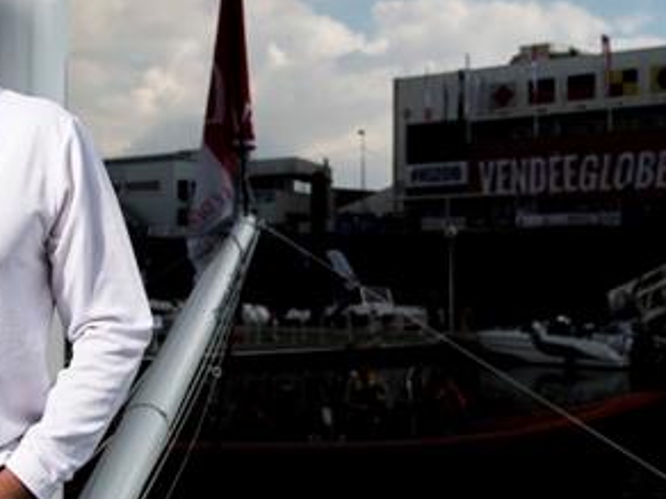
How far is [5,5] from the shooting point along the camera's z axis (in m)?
2.03

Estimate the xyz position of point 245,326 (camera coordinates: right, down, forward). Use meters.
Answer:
(-3.04, 2.69, 44.76)

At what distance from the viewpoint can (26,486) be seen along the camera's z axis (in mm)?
1610

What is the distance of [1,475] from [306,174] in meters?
70.1

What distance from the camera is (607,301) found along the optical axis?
44490mm

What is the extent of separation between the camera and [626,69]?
2210 inches

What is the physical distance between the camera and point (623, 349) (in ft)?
125

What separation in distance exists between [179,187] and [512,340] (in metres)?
32.1

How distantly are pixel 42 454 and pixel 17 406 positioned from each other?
0.12 metres

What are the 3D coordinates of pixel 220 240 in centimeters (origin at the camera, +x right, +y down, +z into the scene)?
(-48, -4, 552)

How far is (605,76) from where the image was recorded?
185 ft

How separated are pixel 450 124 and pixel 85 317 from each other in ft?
187

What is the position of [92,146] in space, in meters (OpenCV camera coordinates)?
(-0.34, -0.15, 1.84)

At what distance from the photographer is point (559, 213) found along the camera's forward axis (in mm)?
51695

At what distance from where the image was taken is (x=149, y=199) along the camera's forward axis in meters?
68.2

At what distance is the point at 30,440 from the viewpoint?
1.61 metres
